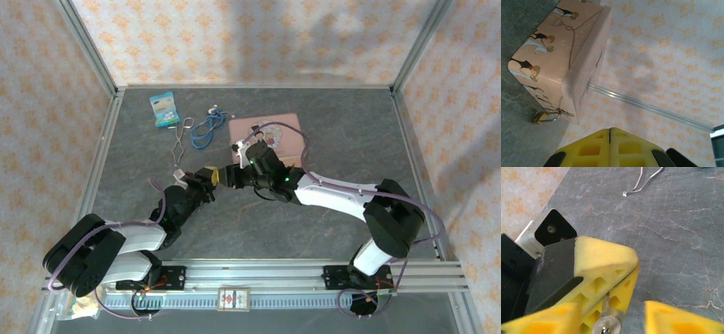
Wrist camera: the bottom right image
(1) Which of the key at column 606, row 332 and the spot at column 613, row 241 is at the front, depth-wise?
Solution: the key at column 606, row 332
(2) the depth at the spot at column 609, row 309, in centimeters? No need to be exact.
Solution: 12 centimeters
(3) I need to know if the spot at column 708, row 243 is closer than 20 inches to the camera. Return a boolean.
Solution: true
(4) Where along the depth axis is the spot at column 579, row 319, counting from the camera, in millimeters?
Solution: 94 millimeters
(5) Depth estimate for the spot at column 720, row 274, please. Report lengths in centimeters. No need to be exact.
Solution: 21 centimeters
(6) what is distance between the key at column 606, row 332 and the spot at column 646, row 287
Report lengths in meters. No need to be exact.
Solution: 0.15 meters
